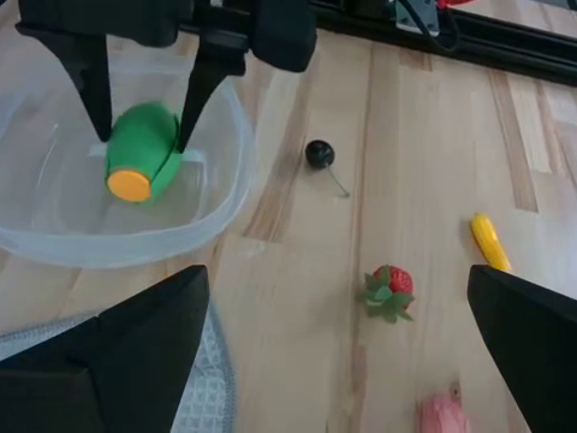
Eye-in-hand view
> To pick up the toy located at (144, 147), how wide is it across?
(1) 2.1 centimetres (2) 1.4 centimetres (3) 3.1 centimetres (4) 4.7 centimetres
(4)
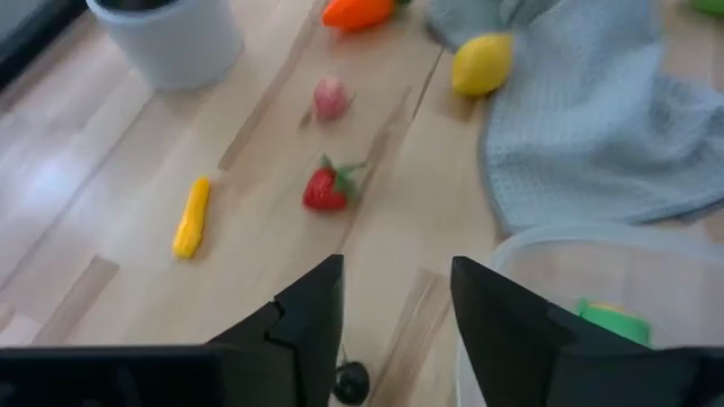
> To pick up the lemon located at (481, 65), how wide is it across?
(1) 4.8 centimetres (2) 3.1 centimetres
(1)
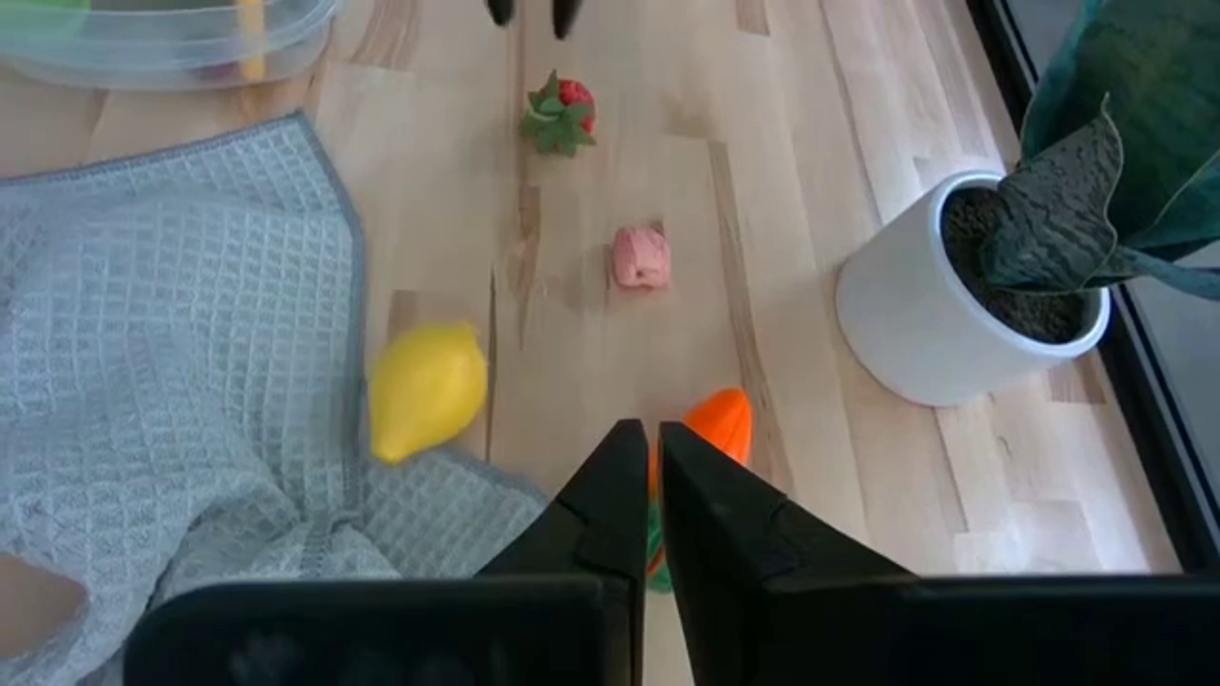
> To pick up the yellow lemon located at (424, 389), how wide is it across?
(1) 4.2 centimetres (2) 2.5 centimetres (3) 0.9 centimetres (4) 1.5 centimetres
(1)
